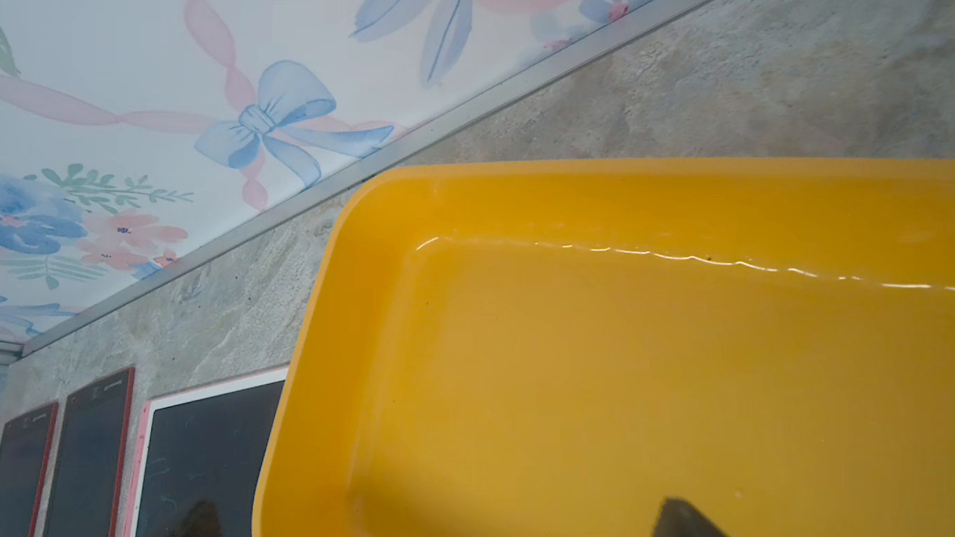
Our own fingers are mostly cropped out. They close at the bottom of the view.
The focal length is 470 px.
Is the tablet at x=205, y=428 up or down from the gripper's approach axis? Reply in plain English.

In the gripper frame, the vertical direction toward the tablet at x=205, y=428 is down.

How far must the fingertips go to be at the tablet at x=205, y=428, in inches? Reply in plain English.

The distance from the fingertips to the tablet at x=205, y=428 is 15.9in.

